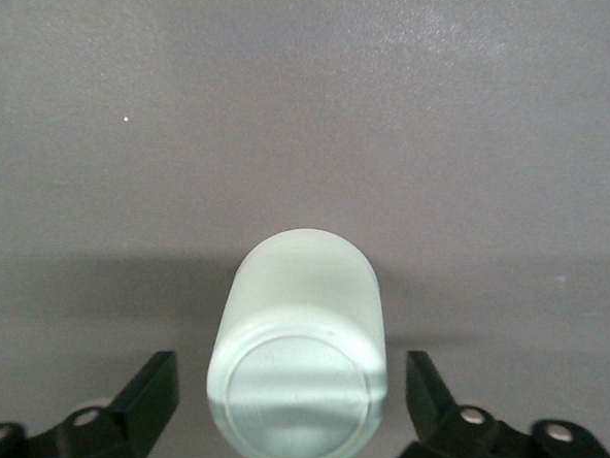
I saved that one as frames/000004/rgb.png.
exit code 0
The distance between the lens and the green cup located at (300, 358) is 10.9cm.
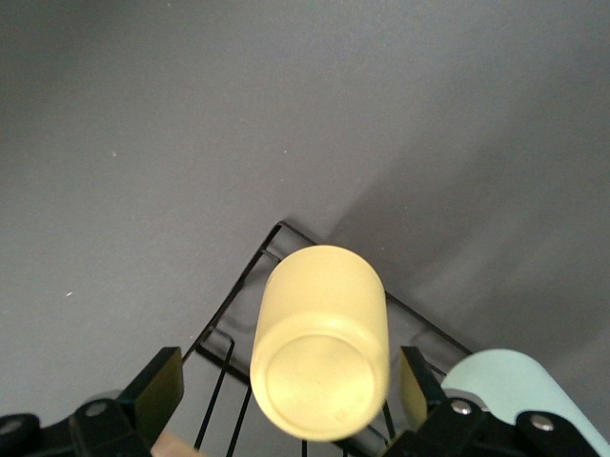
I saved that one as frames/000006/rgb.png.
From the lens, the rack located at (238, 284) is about 30.2cm away.
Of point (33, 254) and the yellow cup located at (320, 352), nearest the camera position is the yellow cup located at (320, 352).
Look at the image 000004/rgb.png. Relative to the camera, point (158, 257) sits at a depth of 20.0cm.
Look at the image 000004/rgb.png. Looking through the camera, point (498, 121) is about 18.7cm away.
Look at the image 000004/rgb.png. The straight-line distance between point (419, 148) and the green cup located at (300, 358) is 12.3cm.
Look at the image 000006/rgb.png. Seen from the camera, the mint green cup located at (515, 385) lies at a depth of 19.7cm.
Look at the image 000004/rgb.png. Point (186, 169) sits 19.3cm from the camera.
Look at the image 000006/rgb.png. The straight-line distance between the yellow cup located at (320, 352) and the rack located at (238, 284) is 16.8cm.
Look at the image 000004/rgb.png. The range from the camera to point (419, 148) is 19.0cm.
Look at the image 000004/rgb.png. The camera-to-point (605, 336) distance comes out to 20.4cm.
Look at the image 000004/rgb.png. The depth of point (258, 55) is 18.4cm.
